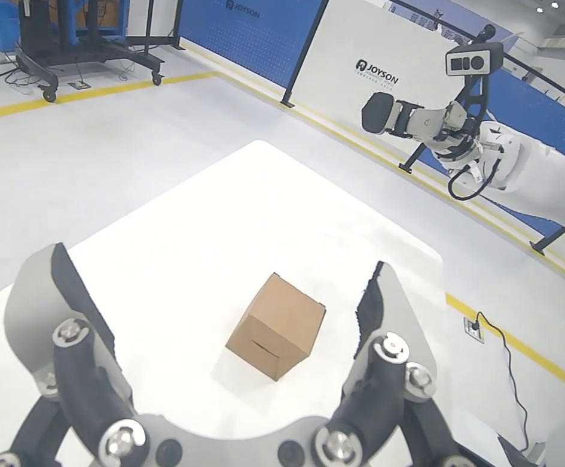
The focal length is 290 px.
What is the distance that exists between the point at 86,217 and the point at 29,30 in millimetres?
1441

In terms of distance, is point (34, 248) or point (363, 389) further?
point (34, 248)

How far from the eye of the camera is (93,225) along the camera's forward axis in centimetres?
109.7

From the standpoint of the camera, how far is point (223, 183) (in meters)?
0.61

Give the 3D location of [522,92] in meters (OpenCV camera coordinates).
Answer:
(1.908, -1.121, 2.525)

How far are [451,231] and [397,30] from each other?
1.72 metres

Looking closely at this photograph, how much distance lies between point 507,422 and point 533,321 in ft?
3.22

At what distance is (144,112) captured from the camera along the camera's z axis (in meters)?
1.94

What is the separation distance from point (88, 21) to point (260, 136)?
5.124ft

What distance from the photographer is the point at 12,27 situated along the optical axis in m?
1.74

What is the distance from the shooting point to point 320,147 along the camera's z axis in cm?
272.8

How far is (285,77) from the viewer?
122.33 inches

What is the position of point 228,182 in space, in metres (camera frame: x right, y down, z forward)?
(-0.117, -0.111, 0.621)

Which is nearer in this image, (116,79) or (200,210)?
(200,210)

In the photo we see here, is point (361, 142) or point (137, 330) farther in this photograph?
point (361, 142)

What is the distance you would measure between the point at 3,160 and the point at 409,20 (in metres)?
3.13

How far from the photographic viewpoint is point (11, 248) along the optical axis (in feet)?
2.83

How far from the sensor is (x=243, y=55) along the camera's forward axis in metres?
3.14

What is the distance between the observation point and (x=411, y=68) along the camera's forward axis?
8.851ft

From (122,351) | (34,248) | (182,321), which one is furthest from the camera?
(34,248)

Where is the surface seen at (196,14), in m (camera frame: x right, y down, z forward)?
(-0.924, -2.403, 3.070)

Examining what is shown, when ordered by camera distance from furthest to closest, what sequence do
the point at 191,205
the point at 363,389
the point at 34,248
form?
the point at 34,248, the point at 191,205, the point at 363,389

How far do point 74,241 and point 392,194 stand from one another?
2375 millimetres
